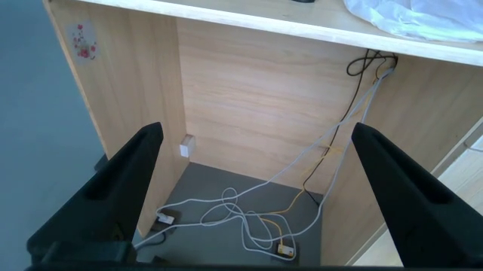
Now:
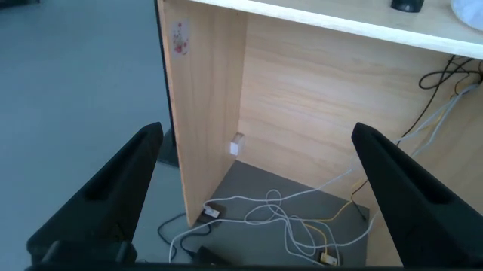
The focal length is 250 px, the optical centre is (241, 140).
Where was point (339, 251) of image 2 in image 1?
[295, 241]
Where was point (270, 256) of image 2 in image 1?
[228, 255]
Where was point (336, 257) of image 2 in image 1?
[293, 246]
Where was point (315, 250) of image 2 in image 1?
[271, 243]
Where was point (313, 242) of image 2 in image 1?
[270, 235]
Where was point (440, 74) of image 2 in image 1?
[362, 61]
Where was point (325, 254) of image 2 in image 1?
[281, 244]
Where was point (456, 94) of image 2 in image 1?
[377, 79]
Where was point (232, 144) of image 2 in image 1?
[181, 147]
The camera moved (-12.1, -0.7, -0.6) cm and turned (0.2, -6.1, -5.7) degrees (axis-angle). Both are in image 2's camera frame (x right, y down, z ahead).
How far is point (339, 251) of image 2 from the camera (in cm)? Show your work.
Match in image 1: (295, 241)
Lens distortion: small
Corrected for the turn = (295, 241) rotated by (-0.2, 6.1, 5.7) degrees = (313, 251)
Disparity in x = 313 − 339 = -26 px
Pixels from centre = 313 − 241 = 72 px
Depth = (focal length × move right − pixels from centre × move ahead) / disparity = (250 × (-12.1) − 72 × (-0.6)) / (-26) = (-3025 − (-43.2)) / (-26) = -2981.8 / (-26) = 114.7 cm
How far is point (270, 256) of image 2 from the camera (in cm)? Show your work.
Match in image 1: (228, 255)
Lens distortion: small
Corrected for the turn = (228, 255) rotated by (-0.2, 6.1, 5.7) degrees = (243, 255)
Disparity in x = 243 − 270 = -27 px
Pixels from centre = 243 − 241 = 2 px
Depth = (focal length × move right − pixels from centre × move ahead) / disparity = (250 × (-12.1) − 2 × (-0.6)) / (-27) = (-3025 − (-1.2)) / (-27) = -3023.8 / (-27) = 112.0 cm
